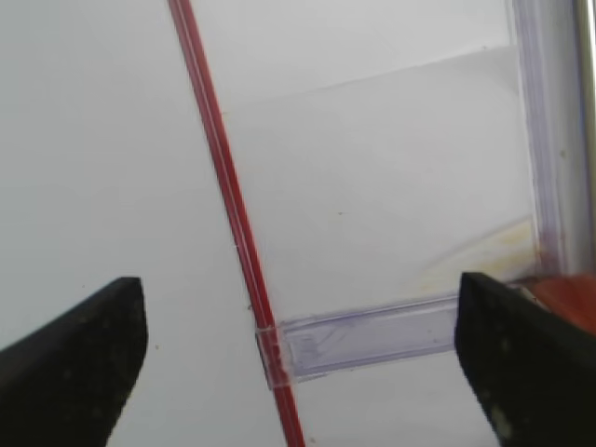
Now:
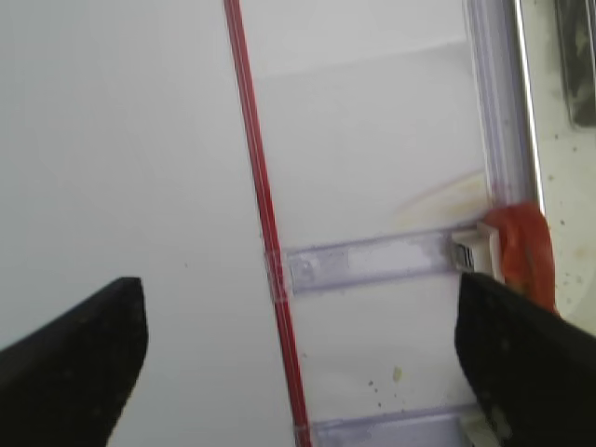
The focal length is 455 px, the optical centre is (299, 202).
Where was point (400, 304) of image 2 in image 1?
[426, 379]
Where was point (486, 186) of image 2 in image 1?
[533, 236]
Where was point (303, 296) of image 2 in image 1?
[306, 378]
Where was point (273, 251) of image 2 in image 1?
[266, 328]
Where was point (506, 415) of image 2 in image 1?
on the gripper
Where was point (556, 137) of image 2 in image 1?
out of view
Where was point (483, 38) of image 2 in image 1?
[534, 40]
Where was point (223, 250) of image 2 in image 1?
[201, 329]
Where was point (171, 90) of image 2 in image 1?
[110, 132]
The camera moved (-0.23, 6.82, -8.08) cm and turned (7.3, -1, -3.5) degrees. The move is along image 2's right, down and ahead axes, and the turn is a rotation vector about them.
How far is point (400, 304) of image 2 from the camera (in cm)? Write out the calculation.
Same point in image 1: (426, 379)
Lens distortion: small
With the camera's turn undone = (426, 379) rotated by (-7.3, 1, 3.5) degrees = (429, 459)
Disparity in y = 459 - 304 = 155 px
Pixels from centre = 459 - 202 = 257 px
Depth = (focal length * move down - pixels from centre * move ahead) / disparity = (455 * 6.82 - 257 * (-8.08)) / 155 = (3103.1 - (-2076.56)) / 155 = 5179.66 / 155 = 33.4 cm
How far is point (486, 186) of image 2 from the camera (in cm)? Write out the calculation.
Same point in image 1: (533, 236)
Lens distortion: small
With the camera's turn undone = (533, 236) rotated by (-7.3, 1, 3.5) degrees = (544, 311)
Disparity in y = 311 - 186 = 125 px
Pixels from centre = 311 - 202 = 109 px
Depth = (focal length * move down - pixels from centre * move ahead) / disparity = (455 * 6.82 - 109 * (-8.08)) / 125 = (3103.1 - (-880.72)) / 125 = 3983.82 / 125 = 31.9 cm
